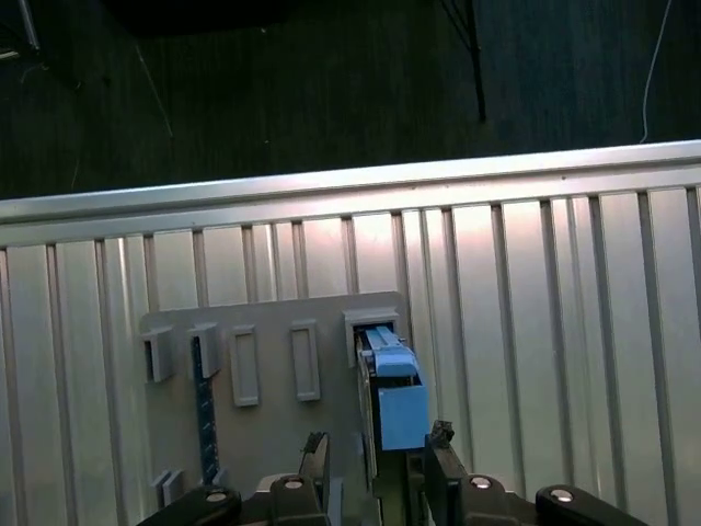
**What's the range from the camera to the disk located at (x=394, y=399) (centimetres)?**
18.4 centimetres

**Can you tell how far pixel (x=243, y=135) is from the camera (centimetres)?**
115.8 centimetres

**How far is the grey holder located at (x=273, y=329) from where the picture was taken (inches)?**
13.0 inches

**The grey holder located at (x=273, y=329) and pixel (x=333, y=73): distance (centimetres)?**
100.3 centimetres

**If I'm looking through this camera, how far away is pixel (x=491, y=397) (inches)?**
13.4 inches

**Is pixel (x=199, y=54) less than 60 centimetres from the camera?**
no

